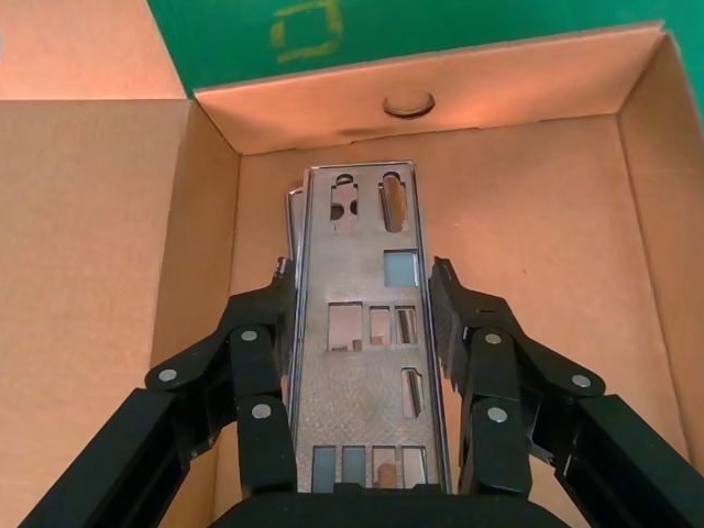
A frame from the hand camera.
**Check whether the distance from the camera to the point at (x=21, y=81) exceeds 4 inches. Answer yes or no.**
yes

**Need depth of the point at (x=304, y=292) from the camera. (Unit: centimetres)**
15.9 centimetres

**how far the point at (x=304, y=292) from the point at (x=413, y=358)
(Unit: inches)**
1.6 inches

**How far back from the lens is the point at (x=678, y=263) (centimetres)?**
16.3 centimetres

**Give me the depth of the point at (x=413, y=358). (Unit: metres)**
0.145 metres

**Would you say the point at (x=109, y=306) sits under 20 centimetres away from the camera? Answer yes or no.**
yes

